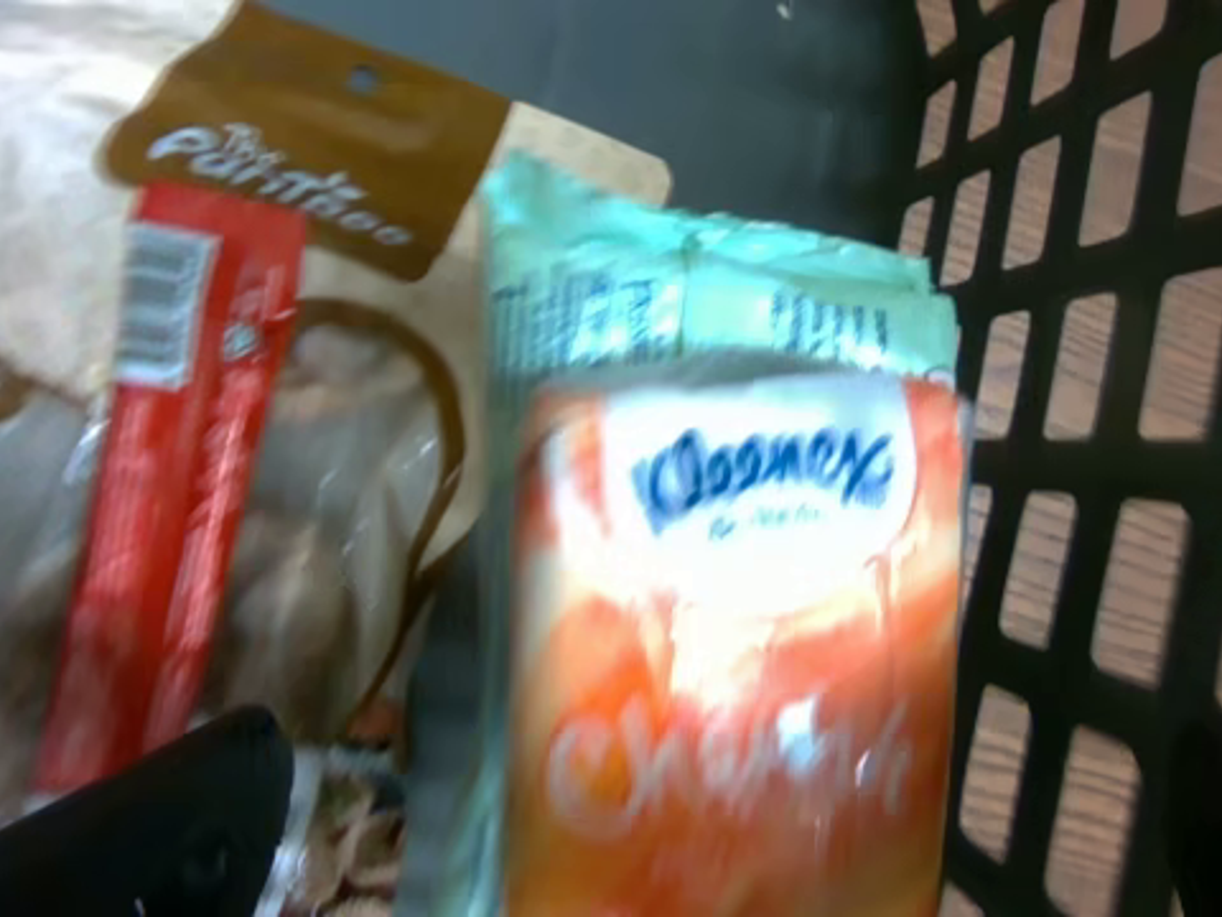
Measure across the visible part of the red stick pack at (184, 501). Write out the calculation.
True span ≈ 2.7 cm
Edge pixels: (99, 486), (239, 511)
Span in the image = sqrt((239 - 99)^2 + (511 - 486)^2) = 142 px
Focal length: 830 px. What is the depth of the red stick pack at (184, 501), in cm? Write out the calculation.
Depth = focal length * true span / span in the image = 830 * 2.7 / 142 = 15.8 cm
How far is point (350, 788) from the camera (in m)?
0.186
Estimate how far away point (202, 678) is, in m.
0.169
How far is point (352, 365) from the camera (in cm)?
18.4
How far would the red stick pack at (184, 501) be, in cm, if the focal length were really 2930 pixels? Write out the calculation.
Depth = focal length * true span / span in the image = 2930 * 2.7 / 142 = 55.7 cm
